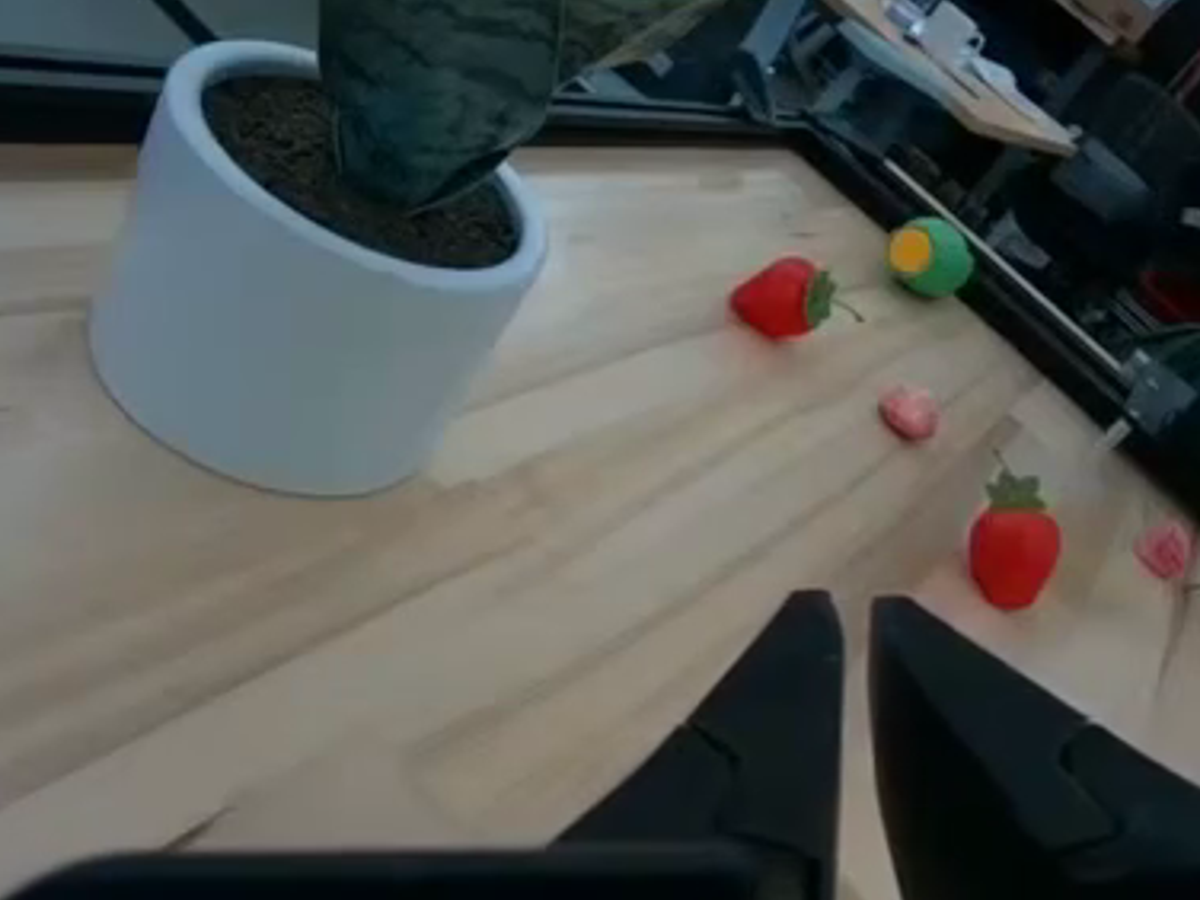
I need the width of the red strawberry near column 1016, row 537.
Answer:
The red strawberry near column 1016, row 537 measures 3.8 cm across.
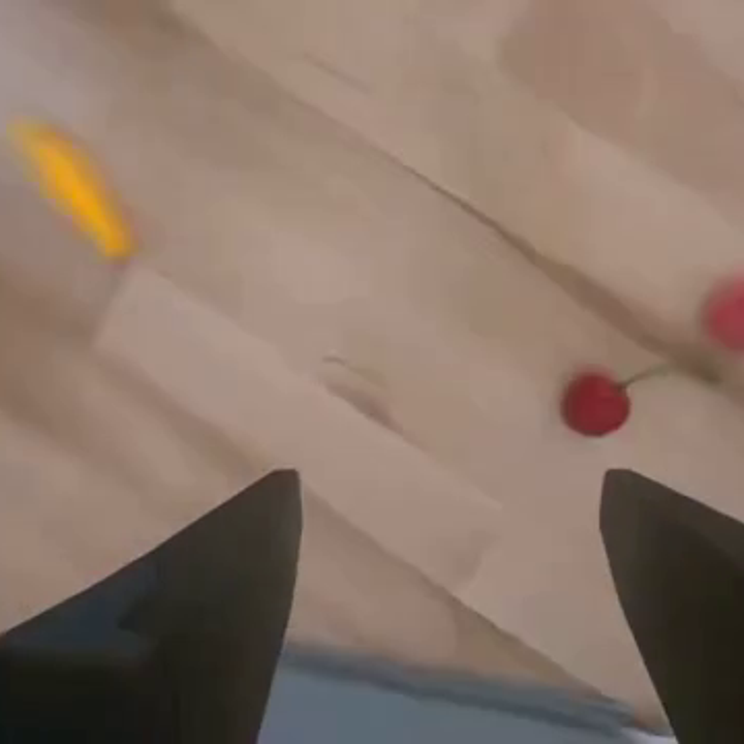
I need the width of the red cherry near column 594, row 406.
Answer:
The red cherry near column 594, row 406 measures 2.6 cm across.
